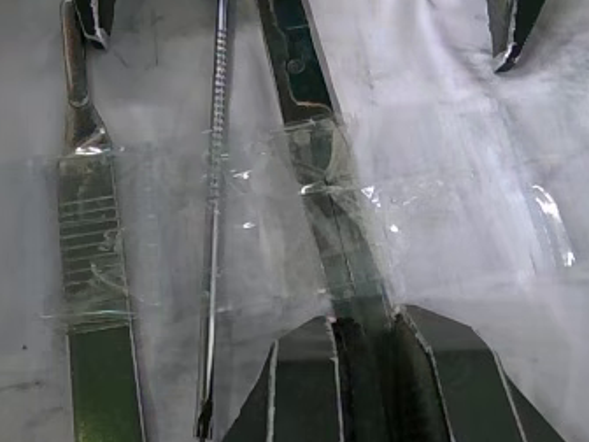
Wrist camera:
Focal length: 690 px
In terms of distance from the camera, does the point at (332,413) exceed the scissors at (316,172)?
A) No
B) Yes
A
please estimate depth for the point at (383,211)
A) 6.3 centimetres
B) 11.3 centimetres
B
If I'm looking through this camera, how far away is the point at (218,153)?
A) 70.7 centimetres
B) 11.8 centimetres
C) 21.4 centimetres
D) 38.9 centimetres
B
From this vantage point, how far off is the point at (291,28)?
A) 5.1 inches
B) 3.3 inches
A
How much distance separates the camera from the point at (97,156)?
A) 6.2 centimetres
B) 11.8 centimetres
B
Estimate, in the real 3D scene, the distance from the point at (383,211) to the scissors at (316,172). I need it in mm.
13 millimetres
